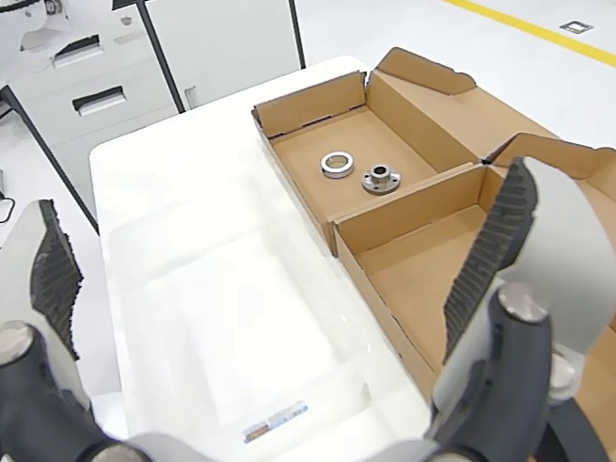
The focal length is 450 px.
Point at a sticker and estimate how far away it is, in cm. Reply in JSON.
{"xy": [286, 416], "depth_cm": 44.1}
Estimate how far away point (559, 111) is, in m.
1.93
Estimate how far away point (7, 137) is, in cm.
248.0
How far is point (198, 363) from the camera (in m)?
0.50
